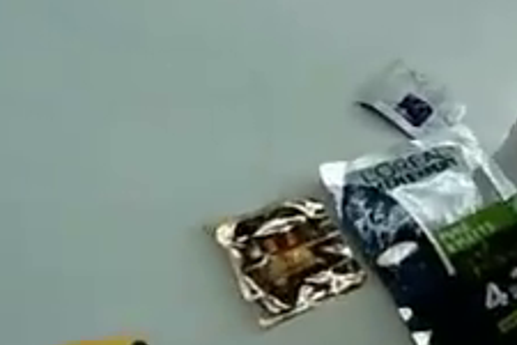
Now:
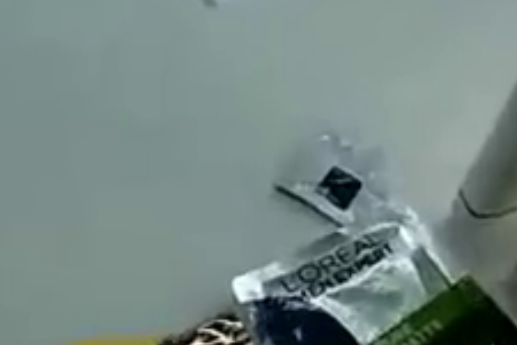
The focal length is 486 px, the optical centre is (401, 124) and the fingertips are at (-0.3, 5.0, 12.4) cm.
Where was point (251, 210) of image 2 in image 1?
[331, 119]
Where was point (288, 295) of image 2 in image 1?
[366, 185]
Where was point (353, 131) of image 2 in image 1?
[424, 72]
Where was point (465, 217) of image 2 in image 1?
out of view
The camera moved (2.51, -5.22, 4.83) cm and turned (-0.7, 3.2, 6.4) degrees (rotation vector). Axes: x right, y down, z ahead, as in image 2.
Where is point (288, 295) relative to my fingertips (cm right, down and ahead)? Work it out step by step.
Match in image 1: (366, 185)
Lens distortion: too large to triangulate
Depth ~ 23.3 cm
Right of the camera ~ -5.8 cm
Down from the camera ~ 8.7 cm
From the fingertips = (right, down, depth) - fingertips = (-5.8, 8.7, 23.3) - (-0.3, 5.0, 12.4) = (-5.5, 3.7, 10.9) cm
Between the fingers? no
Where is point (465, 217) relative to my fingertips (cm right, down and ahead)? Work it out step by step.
Match in image 1: out of view, so can't triangulate
Depth ~ 27.0 cm
Right of the camera = (x - centre x) * depth / focal length = (465 - 401) * 27.0 / 486 = 3.6 cm
Down from the camera = (y - centre y) * depth / focal length = (217 - 124) * 27.0 / 486 = 5.2 cm
From the fingertips = (right, down, depth) - fingertips = (3.6, 5.2, 27.0) - (-0.3, 5.0, 12.4) = (3.9, 0.2, 14.6) cm
Between the fingers? no
